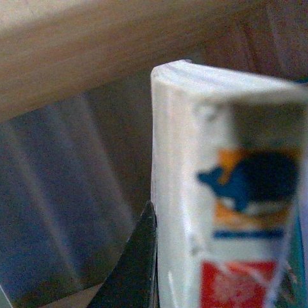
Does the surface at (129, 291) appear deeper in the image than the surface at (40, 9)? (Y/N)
N
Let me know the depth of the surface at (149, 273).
It's about 6.6 cm away.
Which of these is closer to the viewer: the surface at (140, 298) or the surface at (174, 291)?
The surface at (140, 298) is closest.
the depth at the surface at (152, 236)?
Roughly 7.7 cm from the viewpoint.
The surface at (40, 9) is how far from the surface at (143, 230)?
Approximately 8.2 cm.
